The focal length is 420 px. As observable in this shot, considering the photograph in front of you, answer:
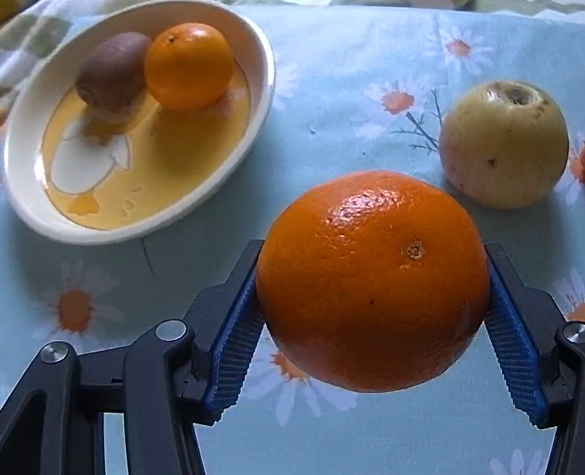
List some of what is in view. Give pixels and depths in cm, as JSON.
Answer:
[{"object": "small orange", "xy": [189, 67], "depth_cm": 22.8}, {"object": "daisy tablecloth", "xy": [352, 470], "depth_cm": 17.8}, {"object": "big yellow apple", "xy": [503, 144], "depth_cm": 17.9}, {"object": "cream plate", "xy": [37, 162], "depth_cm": 26.0}, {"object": "kiwi", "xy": [112, 69], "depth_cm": 25.0}]

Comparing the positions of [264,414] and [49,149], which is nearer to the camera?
[264,414]

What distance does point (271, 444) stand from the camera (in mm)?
188

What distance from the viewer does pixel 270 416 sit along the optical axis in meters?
0.194

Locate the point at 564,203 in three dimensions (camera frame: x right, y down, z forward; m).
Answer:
(0.161, -0.014, 0.216)

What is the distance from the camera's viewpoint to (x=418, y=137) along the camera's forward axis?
0.248 m

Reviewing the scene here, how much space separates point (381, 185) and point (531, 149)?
0.409ft

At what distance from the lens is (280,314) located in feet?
0.309

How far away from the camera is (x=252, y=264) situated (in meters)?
0.109

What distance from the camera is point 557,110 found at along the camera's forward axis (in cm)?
17.9

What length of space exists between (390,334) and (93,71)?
10.19 inches

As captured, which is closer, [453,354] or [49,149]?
[453,354]

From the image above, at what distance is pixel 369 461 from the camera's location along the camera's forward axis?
179 mm

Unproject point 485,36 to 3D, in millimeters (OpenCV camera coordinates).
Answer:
(149, -154, 278)

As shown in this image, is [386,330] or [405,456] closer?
[386,330]

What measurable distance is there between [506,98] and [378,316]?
156 mm

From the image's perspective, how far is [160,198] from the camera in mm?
242

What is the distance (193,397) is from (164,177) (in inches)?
7.61
